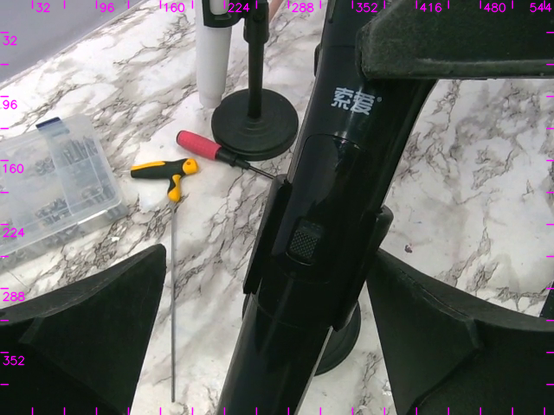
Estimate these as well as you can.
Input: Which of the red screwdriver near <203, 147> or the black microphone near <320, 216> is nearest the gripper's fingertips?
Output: Should be the black microphone.
